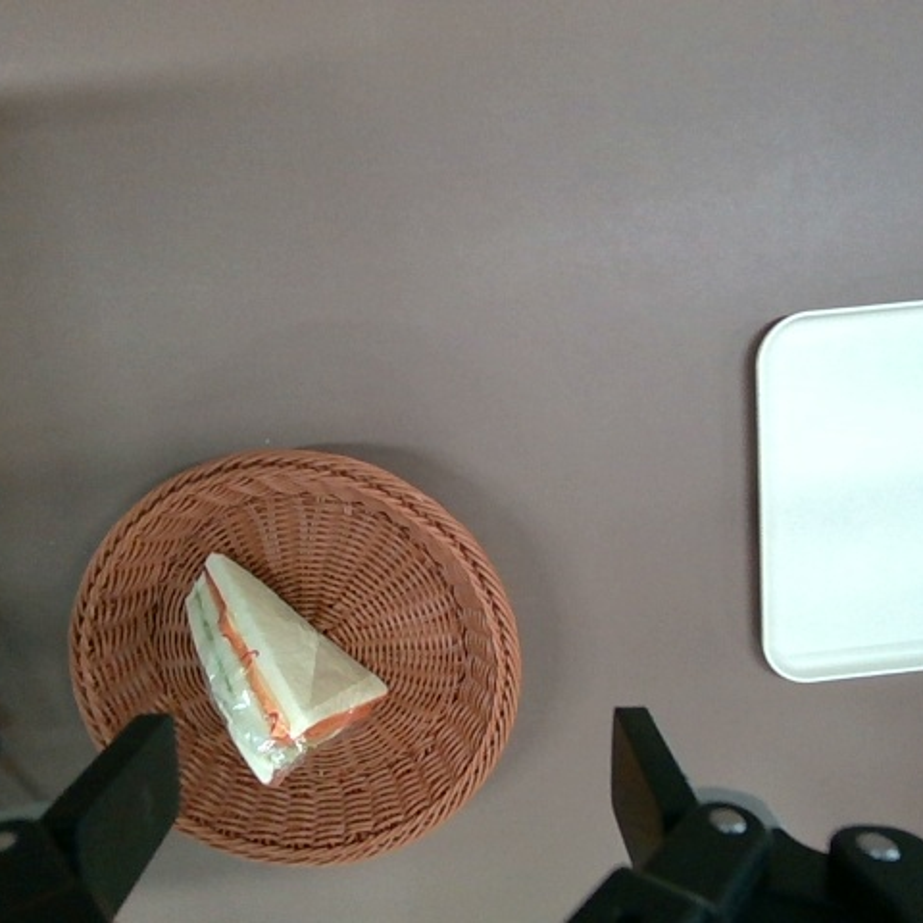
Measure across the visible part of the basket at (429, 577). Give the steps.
Physical span ≈ 29.1 cm
Edge pixels: (141, 498), (454, 811)
Span in the image = sqrt((454 - 141)^2 + (811 - 498)^2) = 443 px
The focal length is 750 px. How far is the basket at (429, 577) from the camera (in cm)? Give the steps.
Distance from the camera = focal length * physical span / span in the image = 750 * 29.1 / 443 = 49.3 cm
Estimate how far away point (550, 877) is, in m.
0.586
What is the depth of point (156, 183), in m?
0.476
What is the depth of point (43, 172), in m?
0.473
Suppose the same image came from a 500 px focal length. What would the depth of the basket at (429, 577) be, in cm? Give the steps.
Distance from the camera = focal length * physical span / span in the image = 500 * 29.1 / 443 = 32.8 cm
